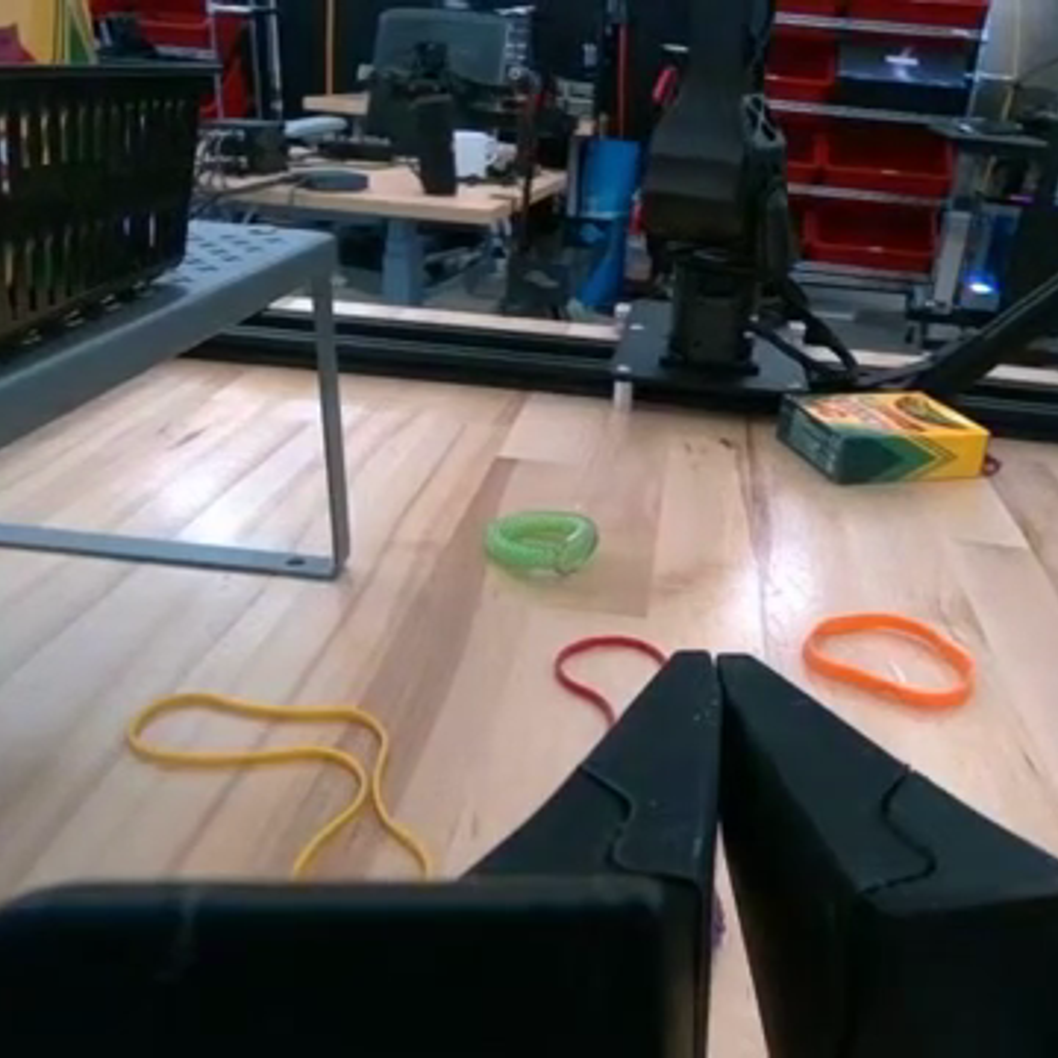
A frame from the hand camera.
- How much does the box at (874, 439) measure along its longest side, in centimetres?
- 11.5 cm
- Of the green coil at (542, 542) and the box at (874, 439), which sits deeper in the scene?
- the box
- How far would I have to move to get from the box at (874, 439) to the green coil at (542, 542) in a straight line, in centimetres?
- 20.3 cm
